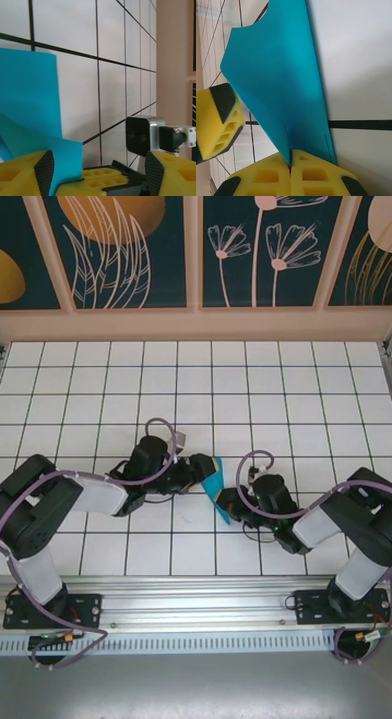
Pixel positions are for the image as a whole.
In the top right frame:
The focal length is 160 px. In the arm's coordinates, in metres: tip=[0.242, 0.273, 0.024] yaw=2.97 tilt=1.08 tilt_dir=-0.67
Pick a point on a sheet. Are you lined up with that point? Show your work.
Sheet: pixel (278, 81)
Spot straight below the gripper: (310, 154)
Offset right in the picture ≈ -0.008 m
Offset up in the picture ≈ 0.045 m
Picture right, in the arm's axes = (cos(yaw), sin(yaw)) = (cos(2.97), sin(2.97)) = (-0.985, 0.171)
Picture up, in the arm's axes = (-sin(yaw), cos(yaw)) = (-0.171, -0.985)
Move = offset right × picture right + offset up × picture up = -0.008 × (-0.985, 0.171) + 0.045 × (-0.171, -0.985) = (0.000, -0.046) m
Target = tip + move = (0.242, 0.273) + (0.000, -0.046) = (0.242, 0.227) m
Length of the move = √(0.000² + (-0.046)²) = 0.046 m
Lined up (within 0.02 m)? 0.046 ≥ 0.02, so no
